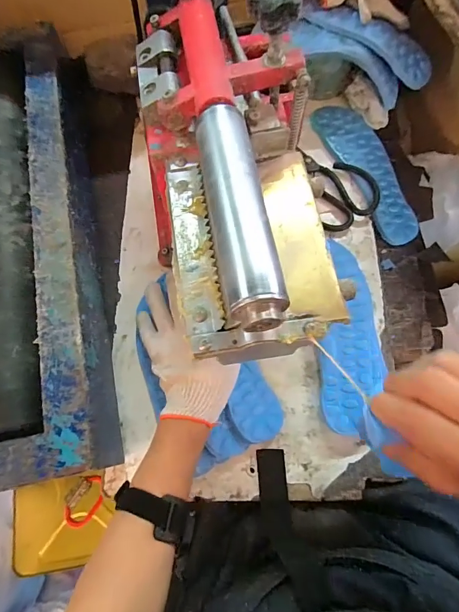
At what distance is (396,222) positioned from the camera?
54.4 centimetres

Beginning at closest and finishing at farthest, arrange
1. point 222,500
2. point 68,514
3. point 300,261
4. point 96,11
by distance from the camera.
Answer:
point 300,261
point 222,500
point 96,11
point 68,514

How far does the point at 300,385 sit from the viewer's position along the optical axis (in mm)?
471

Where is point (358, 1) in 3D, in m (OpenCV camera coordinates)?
(0.163, -0.384, 0.488)

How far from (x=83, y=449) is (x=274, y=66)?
0.363 meters

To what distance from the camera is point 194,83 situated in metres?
0.305

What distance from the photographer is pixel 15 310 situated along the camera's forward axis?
414 mm

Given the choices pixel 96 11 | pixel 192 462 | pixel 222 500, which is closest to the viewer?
pixel 192 462

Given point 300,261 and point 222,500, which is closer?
point 300,261

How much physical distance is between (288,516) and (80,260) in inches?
14.57

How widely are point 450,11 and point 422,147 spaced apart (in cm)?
25.7

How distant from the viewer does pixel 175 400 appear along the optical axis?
16.08 inches

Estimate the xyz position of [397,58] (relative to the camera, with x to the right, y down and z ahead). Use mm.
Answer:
(221, -327, 511)

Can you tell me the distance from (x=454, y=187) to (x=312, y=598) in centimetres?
54.0

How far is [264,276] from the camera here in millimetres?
241

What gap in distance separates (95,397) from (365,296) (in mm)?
339

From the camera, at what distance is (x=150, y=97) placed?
1.071ft

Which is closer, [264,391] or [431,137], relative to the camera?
[264,391]

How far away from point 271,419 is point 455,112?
1.785 feet

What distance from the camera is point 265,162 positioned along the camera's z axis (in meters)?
0.336

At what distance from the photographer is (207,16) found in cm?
33.0

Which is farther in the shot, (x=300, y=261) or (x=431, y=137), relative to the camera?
(x=431, y=137)

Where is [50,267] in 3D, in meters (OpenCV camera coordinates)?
(-0.194, -0.042, 0.405)
